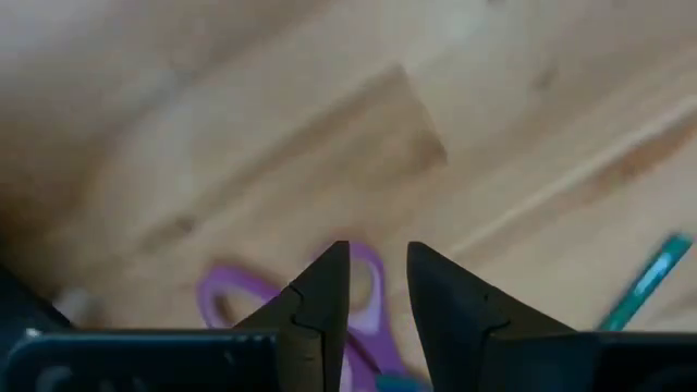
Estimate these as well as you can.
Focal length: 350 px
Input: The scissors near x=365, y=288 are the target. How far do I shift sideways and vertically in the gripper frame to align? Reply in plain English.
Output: Move 0.4 centimeters to the left and 3.9 centimeters down.
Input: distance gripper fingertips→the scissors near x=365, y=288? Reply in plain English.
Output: The scissors near x=365, y=288 are 5.7 centimeters away.
